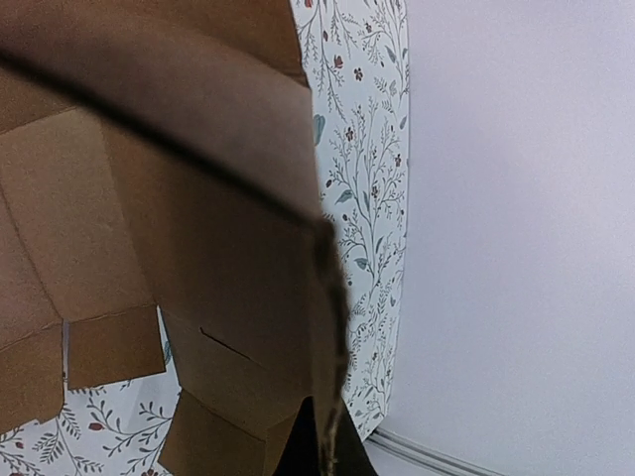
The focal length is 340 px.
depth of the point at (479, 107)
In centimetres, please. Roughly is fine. Close to 41 centimetres.
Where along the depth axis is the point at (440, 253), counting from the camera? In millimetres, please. The depth is 490 millimetres.
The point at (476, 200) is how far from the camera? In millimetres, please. 439 millimetres from the camera.
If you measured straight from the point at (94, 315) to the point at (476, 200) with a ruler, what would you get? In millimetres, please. It's about 457 millimetres.
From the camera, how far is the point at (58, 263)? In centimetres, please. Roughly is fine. 15 centimetres.
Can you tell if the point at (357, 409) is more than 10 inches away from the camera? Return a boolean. True
